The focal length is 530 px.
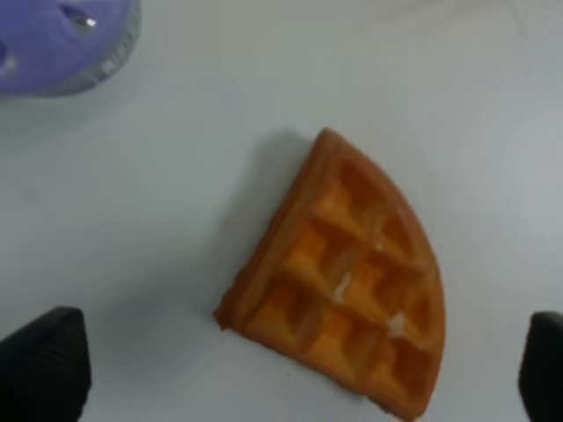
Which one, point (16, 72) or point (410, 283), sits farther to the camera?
point (410, 283)

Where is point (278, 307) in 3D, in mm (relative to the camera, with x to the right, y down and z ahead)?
(-3, 31, 177)

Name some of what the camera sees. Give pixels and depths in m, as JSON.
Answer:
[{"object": "purple-lidded container", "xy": [62, 44], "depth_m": 0.143}]

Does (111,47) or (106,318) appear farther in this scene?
(106,318)

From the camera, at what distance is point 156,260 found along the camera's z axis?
0.647 ft

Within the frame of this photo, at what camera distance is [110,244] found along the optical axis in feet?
0.641

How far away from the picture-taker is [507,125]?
209 millimetres

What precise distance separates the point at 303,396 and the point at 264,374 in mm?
18

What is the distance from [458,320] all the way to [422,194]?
0.168 ft

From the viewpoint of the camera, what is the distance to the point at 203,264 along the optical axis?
0.199m

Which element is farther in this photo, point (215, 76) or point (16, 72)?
point (215, 76)

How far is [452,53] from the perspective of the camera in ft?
0.677

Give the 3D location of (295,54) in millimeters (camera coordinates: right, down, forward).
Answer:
(3, -60, 200)

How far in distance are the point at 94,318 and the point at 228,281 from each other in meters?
0.050

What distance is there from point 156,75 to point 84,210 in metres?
0.056

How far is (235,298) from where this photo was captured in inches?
7.00

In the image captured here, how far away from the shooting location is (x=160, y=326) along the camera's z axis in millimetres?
198

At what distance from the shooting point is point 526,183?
0.691 feet
